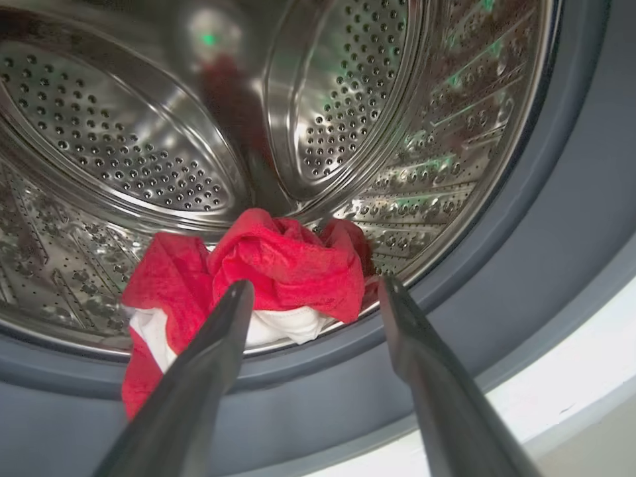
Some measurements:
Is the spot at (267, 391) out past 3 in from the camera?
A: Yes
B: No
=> A
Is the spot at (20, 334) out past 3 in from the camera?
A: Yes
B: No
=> A
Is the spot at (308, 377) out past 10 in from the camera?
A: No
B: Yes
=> A
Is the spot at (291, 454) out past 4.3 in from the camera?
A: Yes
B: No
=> A
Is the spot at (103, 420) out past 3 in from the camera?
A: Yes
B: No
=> A
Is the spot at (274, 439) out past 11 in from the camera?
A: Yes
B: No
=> B
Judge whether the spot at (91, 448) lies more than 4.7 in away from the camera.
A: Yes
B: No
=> A
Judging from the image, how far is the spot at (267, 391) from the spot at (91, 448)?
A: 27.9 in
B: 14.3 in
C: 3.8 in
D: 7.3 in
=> C
